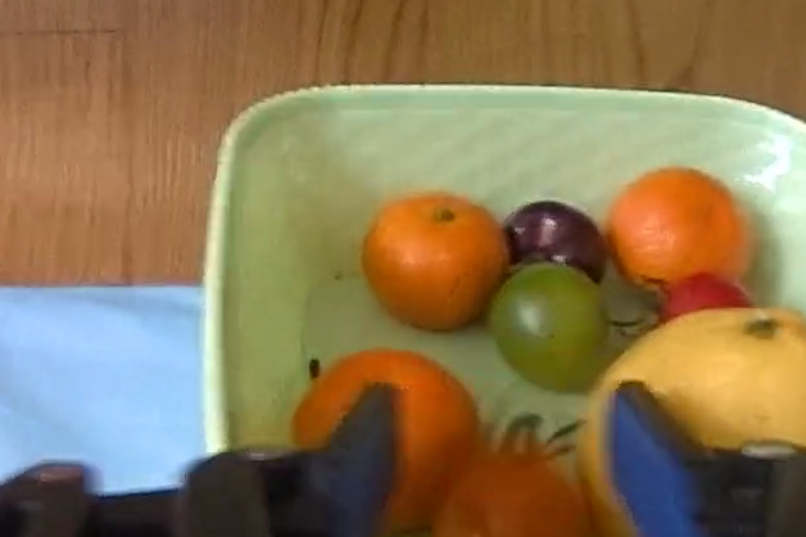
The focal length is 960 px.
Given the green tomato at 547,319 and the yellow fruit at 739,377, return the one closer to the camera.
The yellow fruit is the nearer one.

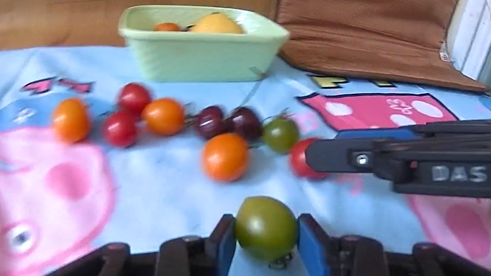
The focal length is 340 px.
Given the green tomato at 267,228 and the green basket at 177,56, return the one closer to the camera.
The green tomato is the nearer one.

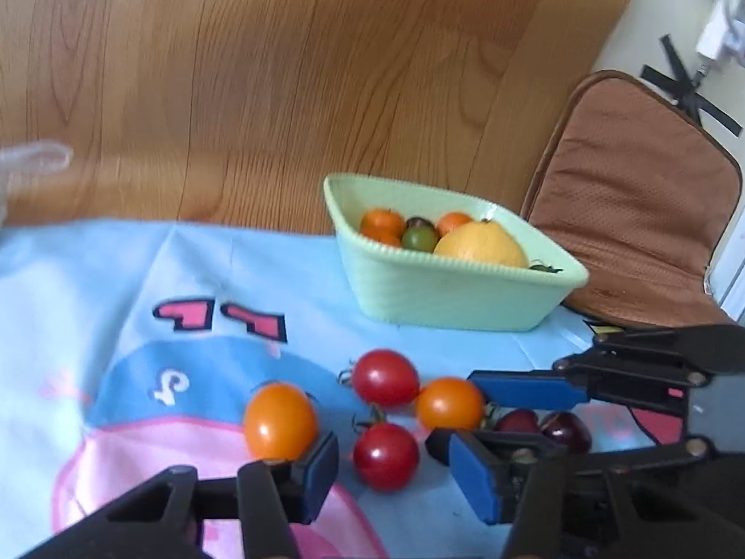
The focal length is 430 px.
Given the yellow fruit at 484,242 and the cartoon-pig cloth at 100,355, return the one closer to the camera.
The cartoon-pig cloth is the nearer one.

